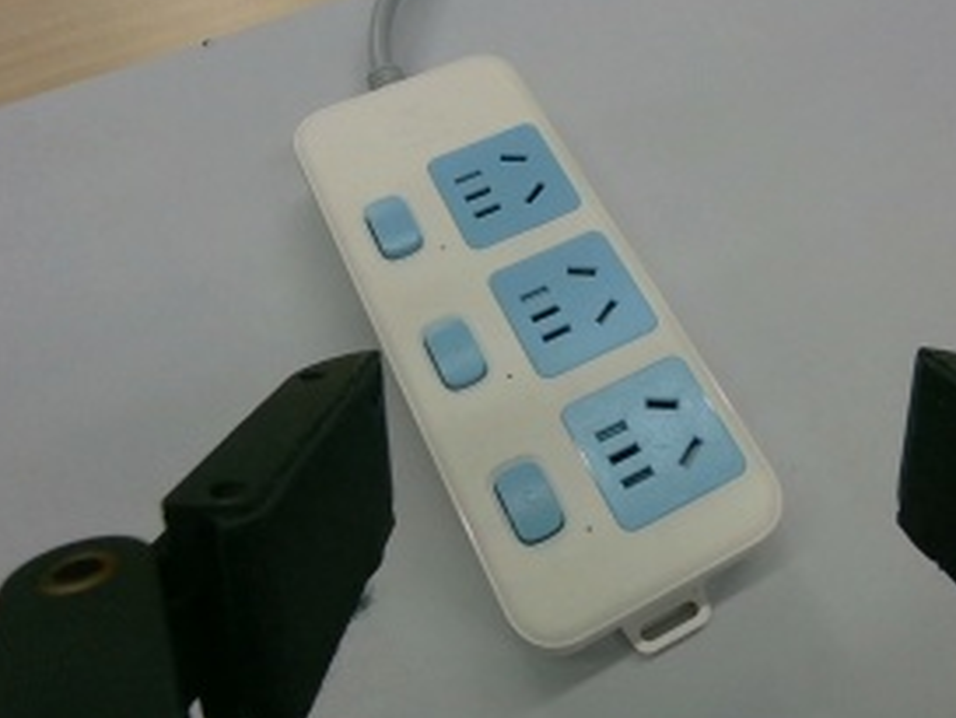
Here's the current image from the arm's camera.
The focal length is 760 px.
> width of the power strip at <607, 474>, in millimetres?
69 millimetres
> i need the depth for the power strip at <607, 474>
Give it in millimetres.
179 millimetres
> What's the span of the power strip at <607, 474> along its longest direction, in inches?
6.9 inches
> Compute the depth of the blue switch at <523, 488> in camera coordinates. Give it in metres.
0.175 metres
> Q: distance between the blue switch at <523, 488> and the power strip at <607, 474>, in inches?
0.8 inches
